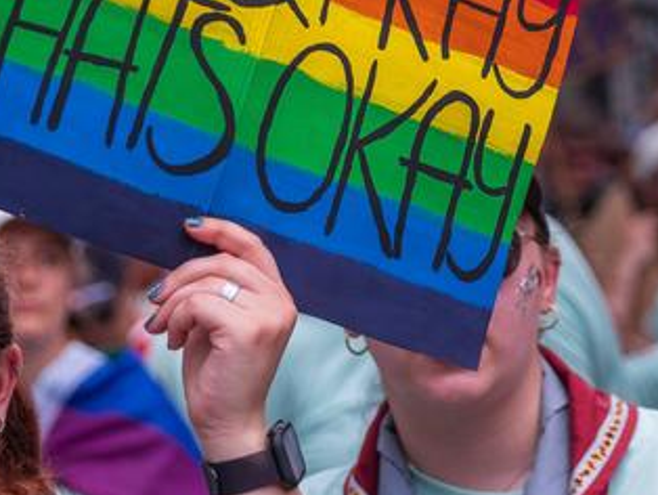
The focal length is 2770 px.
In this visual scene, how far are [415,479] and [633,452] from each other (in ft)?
0.96

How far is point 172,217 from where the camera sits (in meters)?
3.23

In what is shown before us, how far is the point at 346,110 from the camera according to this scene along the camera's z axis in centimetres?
335

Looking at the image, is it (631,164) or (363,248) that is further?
(631,164)

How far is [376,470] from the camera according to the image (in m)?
3.71

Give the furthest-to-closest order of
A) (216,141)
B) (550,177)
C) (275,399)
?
(550,177)
(275,399)
(216,141)

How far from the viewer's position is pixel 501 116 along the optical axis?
343 centimetres

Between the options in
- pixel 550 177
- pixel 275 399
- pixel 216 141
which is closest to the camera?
pixel 216 141

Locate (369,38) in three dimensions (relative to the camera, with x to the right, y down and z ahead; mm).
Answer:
(50, -254, 3376)

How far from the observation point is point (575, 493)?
11.7 feet

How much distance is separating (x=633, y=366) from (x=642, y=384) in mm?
125

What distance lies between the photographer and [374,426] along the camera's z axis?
375 cm

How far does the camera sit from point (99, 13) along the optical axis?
3262mm

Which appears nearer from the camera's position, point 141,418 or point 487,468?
point 487,468

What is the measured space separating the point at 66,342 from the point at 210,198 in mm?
2592

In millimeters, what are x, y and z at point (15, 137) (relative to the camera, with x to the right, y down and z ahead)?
(-365, -128, 3220)

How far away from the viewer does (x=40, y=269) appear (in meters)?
5.66

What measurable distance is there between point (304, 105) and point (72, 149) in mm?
290

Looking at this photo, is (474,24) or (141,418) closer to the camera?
(474,24)

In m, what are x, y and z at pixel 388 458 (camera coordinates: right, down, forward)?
(0.08, 0.28, 3.69)

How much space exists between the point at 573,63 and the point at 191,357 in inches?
493

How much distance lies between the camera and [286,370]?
4.86 m

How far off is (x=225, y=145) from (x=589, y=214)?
9628 mm
